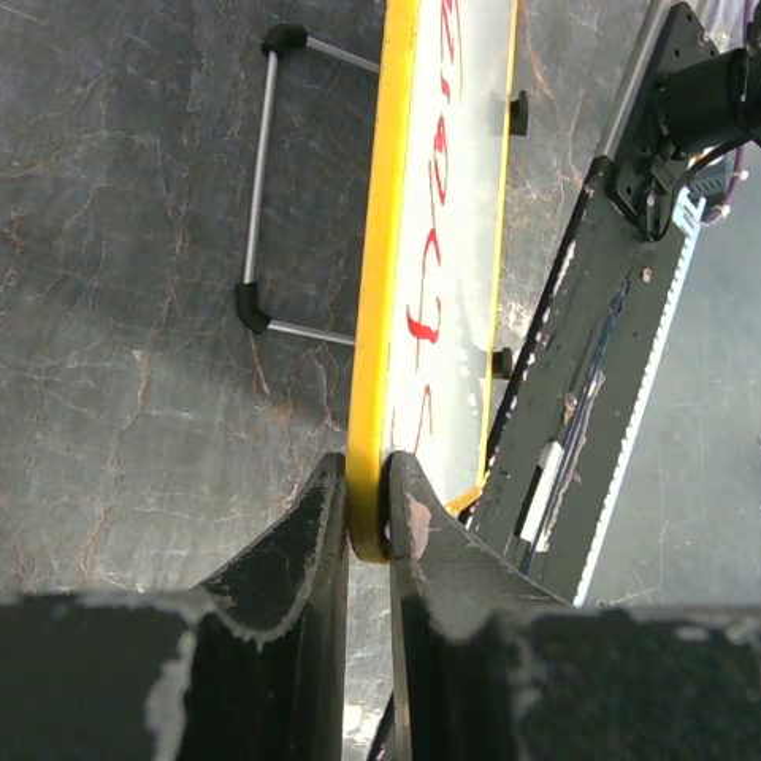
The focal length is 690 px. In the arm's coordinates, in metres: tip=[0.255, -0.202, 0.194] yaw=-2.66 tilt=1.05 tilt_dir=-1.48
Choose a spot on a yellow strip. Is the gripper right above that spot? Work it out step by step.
Yellow strip: pixel (359, 527)
Spot straight below the gripper: (144, 443)
Gap right in the picture ≈ -0.026 m (as if seen from straight overhead; perspective puts the point's pixel right of the landing spot)
Gap up in the picture ≈ -0.004 m
Picture right, in the arm's axes = (cos(yaw), sin(yaw)) = (cos(-2.66), sin(-2.66)) = (-0.886, -0.463)
Picture up, in the arm's axes = (-sin(yaw), cos(yaw)) = (0.463, -0.886)
Move = gap right × picture right + gap up × picture up = -0.026 × (-0.886, -0.463) + (-0.004) × (0.463, -0.886) = (0.021, 0.016) m
New position = tip + move = (0.255, -0.202) + (0.021, 0.016) = (0.276, -0.186) m
Length of the move = √(0.021² + 0.016²) = 0.026 m
Lined up (within 0.02 m)? 0.026 ≥ 0.02, so no
